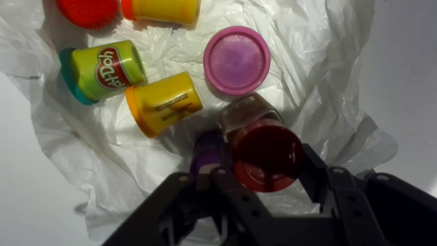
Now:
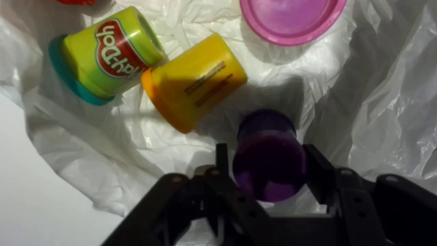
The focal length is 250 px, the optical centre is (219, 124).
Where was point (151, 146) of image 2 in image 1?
[120, 143]
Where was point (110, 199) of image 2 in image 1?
[81, 179]
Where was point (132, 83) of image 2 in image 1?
[116, 93]
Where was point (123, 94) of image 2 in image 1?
[107, 99]
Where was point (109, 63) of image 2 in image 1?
[104, 77]
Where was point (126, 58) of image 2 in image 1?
[117, 76]
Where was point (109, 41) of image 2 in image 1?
[107, 62]
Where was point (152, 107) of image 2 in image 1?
[128, 113]
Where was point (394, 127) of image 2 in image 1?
hidden
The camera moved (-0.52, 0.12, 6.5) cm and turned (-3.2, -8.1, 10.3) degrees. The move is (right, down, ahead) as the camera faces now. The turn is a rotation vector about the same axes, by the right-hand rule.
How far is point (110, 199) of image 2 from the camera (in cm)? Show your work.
Same point in image 1: (81, 179)
Lens distortion: small
Without the rotation = (81, 179) rotated by (3.2, 8.1, -10.3) degrees = (135, 181)
Parallax in x = 135 − 110 = 25 px
Pixels from centre = 135 − 219 = -84 px
Depth = (focal length × move right − pixels from centre × move ahead) ÷ parallax = (250 × (-0.52) − (-84) × 6.5) ÷ 25 = (-130 − (-546)) ÷ 25 = 416 ÷ 25 = 16.6 cm
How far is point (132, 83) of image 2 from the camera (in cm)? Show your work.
Same point in image 1: (116, 93)
Lens distortion: small
Without the rotation = (116, 93) rotated by (3.2, 8.1, -10.3) degrees = (150, 96)
Parallax in x = 150 − 132 = 18 px
Pixels from centre = 150 − 219 = -69 px
Depth = (focal length × move right − pixels from centre × move ahead) ÷ parallax = (250 × (-0.52) − (-69) × 6.5) ÷ 18 = (-130 − (-448.5)) ÷ 18 = 318.5 ÷ 18 = 17.7 cm
